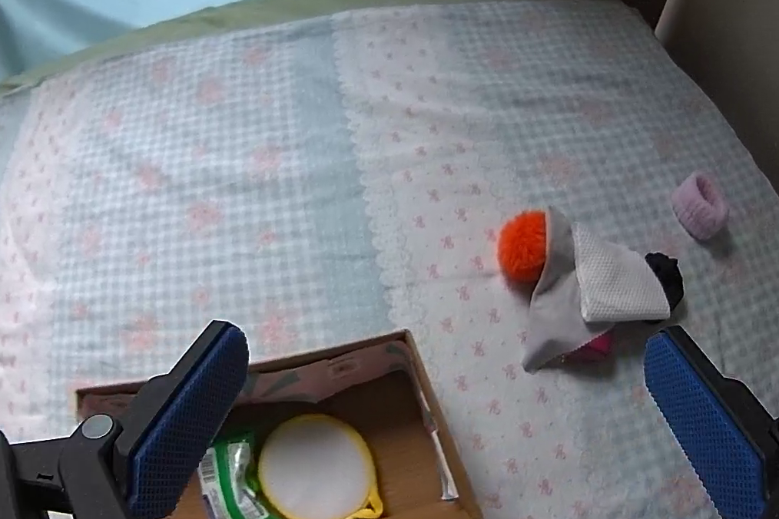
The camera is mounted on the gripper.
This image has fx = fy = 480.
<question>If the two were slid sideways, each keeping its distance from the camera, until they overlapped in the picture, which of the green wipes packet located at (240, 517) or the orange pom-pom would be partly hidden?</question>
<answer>the orange pom-pom</answer>
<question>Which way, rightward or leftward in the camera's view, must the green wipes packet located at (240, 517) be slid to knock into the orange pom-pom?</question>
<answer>rightward</answer>
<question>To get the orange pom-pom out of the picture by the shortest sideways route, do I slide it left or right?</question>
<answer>right</answer>
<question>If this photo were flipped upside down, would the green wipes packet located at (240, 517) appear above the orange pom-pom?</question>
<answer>yes</answer>
